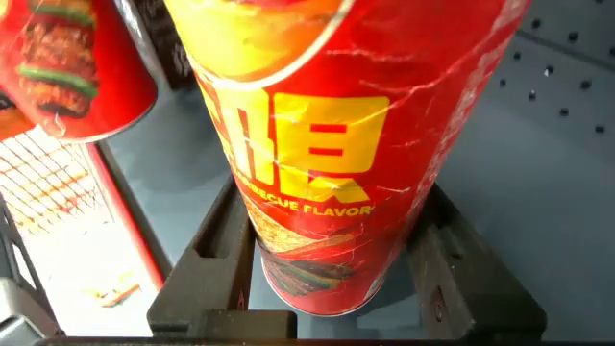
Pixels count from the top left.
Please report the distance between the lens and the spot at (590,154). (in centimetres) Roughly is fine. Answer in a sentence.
Seen from the camera, the spot at (590,154) lies at a depth of 23 centimetres.

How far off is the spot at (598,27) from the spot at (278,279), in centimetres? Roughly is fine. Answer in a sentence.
Measured point to point, the spot at (278,279) and the spot at (598,27) are 25 centimetres apart.

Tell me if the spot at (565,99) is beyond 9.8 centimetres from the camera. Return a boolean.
true

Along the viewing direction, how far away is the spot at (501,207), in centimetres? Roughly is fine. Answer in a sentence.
The range from the camera to the spot at (501,207) is 23 centimetres.

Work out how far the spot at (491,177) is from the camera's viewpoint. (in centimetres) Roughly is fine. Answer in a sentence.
From where the picture was taken, the spot at (491,177) is about 24 centimetres away.

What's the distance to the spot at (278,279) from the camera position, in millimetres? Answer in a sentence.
The spot at (278,279) has a depth from the camera of 119 millimetres.

